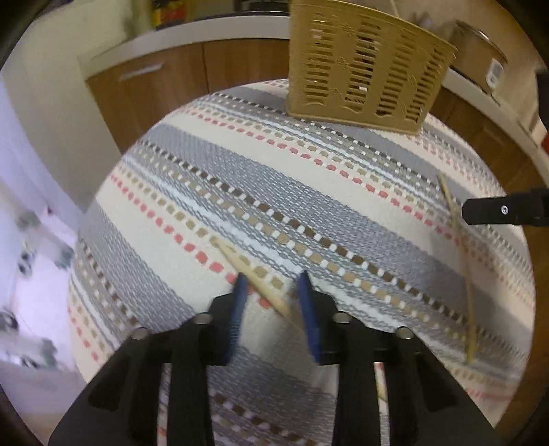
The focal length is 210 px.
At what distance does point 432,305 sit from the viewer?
11.6cm

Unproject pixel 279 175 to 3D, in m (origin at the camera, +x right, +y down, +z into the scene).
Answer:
(0.005, -0.043, 0.173)

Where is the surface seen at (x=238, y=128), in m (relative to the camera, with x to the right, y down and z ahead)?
(-0.038, -0.107, 0.208)

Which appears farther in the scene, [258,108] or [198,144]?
[258,108]

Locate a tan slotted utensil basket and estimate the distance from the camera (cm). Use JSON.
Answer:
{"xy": [363, 68], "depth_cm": 15.2}

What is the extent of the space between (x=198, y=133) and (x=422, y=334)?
0.278 m

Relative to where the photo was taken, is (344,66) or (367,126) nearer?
(344,66)

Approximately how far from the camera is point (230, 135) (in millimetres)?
202

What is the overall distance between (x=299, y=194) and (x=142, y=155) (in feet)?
0.579

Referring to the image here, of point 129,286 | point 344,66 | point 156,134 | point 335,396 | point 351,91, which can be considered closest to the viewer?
point 335,396

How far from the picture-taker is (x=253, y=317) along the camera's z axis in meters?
0.118

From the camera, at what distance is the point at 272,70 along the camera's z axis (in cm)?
34.8

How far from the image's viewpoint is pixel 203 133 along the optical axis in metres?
0.205

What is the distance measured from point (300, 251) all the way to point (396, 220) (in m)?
0.086

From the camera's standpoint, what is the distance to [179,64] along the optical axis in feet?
1.092

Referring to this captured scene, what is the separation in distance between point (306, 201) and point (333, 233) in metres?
0.033

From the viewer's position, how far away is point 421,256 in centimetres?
13.6

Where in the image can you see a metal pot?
(480, 45)

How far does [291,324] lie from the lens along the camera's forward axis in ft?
0.383

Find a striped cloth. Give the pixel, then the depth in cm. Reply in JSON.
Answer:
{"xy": [309, 178], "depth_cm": 17.2}
